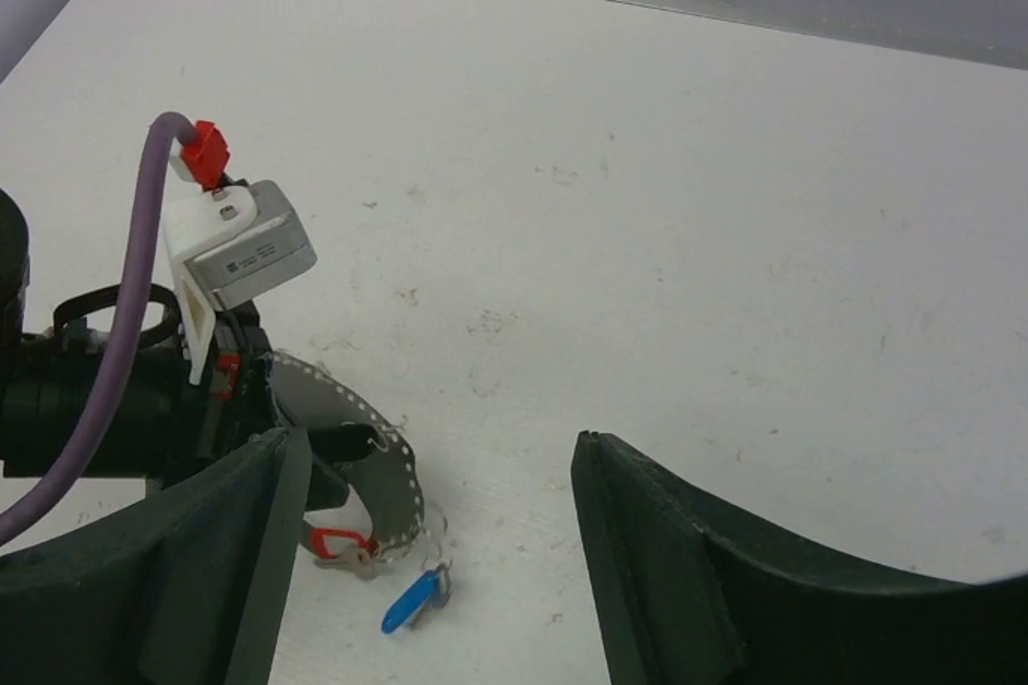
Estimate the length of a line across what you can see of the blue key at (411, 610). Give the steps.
True size ~ 5.1 cm
Edges: (388, 634), (448, 574)
Size in pixels = sqrt((448 - 388)**2 + (634 - 574)**2) = 85 px
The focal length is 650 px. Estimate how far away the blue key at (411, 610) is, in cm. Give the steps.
Distance from the camera = focal length * true size / size in pixels = 650 * 5.1 / 85 = 39.0 cm
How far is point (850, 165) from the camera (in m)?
0.495
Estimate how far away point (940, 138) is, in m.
0.494
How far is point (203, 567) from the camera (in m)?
0.089
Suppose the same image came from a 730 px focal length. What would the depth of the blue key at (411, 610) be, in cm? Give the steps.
Distance from the camera = focal length * true size / size in pixels = 730 * 5.1 / 85 = 43.8 cm
